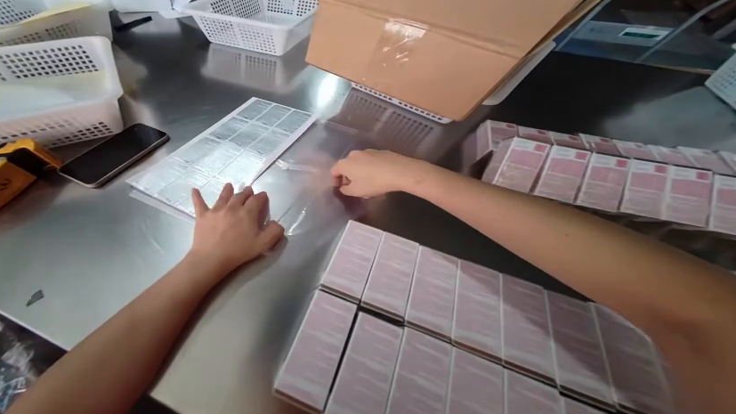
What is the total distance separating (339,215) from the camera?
1.390 ft

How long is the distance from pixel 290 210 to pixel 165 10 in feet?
3.295

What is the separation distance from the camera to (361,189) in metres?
0.346

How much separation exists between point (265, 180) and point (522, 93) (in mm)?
1107

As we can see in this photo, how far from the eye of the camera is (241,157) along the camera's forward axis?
41.5 centimetres

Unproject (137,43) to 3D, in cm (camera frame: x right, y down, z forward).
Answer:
(-77.2, -72.7, 67.5)

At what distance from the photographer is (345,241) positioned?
13.60 inches

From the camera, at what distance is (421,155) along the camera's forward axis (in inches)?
24.79

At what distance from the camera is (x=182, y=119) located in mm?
663

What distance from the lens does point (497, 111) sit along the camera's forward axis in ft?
3.570

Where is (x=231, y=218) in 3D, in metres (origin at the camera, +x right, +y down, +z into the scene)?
(-0.152, 0.022, 0.304)

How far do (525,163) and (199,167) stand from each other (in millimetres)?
485

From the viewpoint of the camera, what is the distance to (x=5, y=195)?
276 mm

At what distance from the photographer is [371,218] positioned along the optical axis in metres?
0.542

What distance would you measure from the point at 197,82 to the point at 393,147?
2.158 ft

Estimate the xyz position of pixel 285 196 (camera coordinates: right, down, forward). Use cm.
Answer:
(-11.9, -1.7, 40.8)
